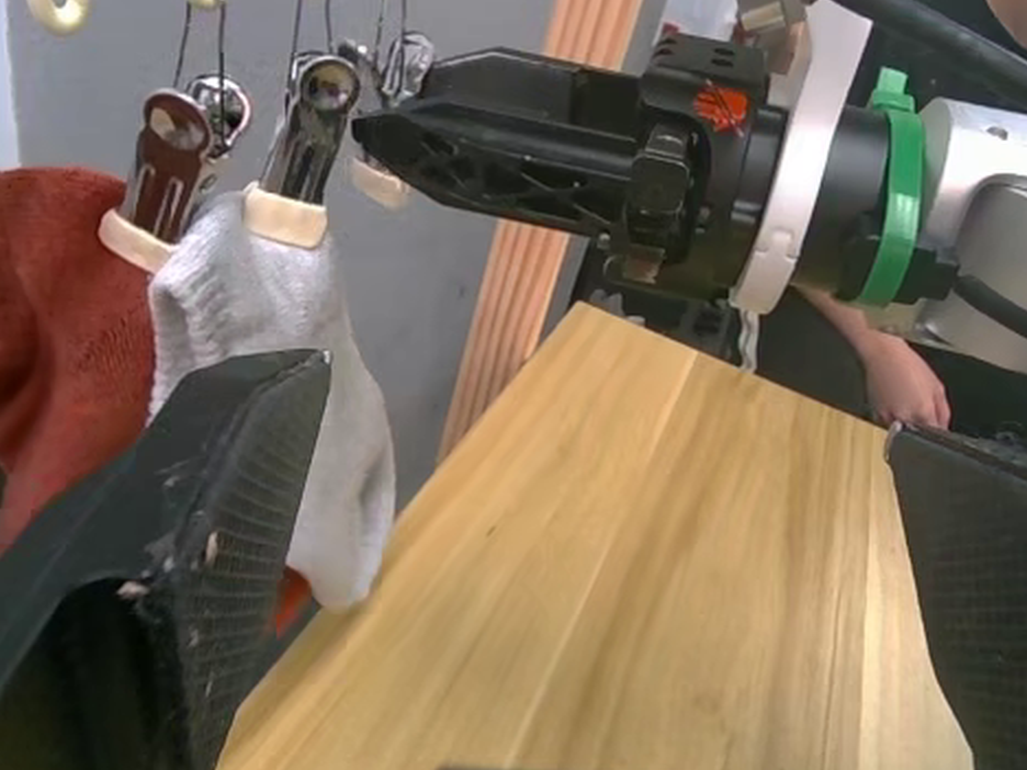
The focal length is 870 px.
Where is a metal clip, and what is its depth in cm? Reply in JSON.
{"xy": [325, 84], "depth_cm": 19.5}
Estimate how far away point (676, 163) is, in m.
0.19
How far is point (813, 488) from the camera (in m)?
0.60
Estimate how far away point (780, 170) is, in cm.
19.9
